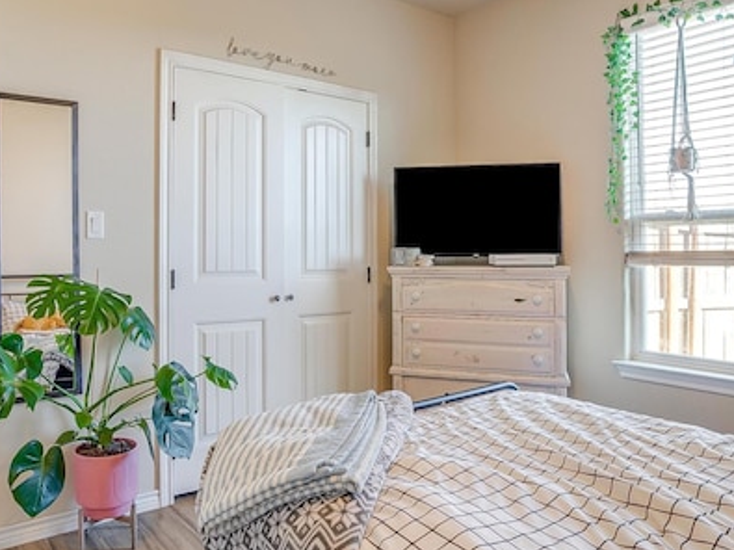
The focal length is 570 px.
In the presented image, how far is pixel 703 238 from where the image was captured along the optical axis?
118 inches

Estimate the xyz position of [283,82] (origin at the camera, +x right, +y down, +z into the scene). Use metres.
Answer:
(-0.47, -1.06, 3.07)

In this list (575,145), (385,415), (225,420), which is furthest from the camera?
(575,145)

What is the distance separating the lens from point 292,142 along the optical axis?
312 cm

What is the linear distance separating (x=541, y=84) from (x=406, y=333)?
1673mm

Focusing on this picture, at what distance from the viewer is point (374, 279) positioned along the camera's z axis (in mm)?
3569

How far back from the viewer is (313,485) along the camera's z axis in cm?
121

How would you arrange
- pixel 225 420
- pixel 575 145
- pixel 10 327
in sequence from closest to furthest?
1. pixel 10 327
2. pixel 225 420
3. pixel 575 145

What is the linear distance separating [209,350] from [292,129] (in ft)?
4.24

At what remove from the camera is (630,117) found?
318cm

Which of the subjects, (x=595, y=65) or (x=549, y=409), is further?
(x=595, y=65)

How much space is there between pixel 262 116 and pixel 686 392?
249 centimetres

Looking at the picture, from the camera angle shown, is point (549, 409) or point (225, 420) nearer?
point (549, 409)

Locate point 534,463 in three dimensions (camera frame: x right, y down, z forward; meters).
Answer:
(0.41, 0.47, 1.54)

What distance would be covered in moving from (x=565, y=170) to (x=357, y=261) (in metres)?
1.28

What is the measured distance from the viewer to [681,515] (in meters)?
1.27

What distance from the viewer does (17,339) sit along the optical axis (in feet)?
6.89

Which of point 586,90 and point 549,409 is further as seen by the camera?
point 586,90

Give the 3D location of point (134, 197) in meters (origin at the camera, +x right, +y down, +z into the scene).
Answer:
(-1.09, -0.36, 2.53)

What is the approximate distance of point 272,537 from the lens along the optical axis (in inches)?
48.5

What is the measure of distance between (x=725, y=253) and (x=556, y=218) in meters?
0.76

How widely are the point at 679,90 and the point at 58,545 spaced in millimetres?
3511

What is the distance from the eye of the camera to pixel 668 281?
3.14 meters
